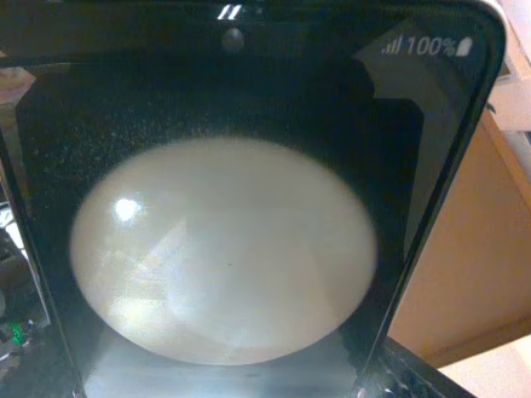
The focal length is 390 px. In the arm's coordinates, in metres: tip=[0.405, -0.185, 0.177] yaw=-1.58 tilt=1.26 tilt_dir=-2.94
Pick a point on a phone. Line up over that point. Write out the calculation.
Phone: pixel (229, 134)
Spot straight below the gripper: (221, 355)
Offset right in the picture ≈ 0.028 m
Offset up in the picture ≈ 0.029 m
Picture right, in the arm's axes = (cos(yaw), sin(yaw)) = (cos(-1.58), sin(-1.58)) = (-0.009, -1.000)
Picture up, in the arm's axes = (-sin(yaw), cos(yaw)) = (1.000, -0.009)
Move = offset right × picture right + offset up × picture up = 0.028 × (-0.009, -1.000) + 0.029 × (1.000, -0.009) = (0.029, -0.028) m
Goal = tip + move = (0.405, -0.185) + (0.029, -0.028) = (0.434, -0.213) m
Length of the move = √(0.029² + (-0.028)²) = 0.040 m
Lined up before moving (within 0.02 m)? 0.040 ≥ 0.02, so no
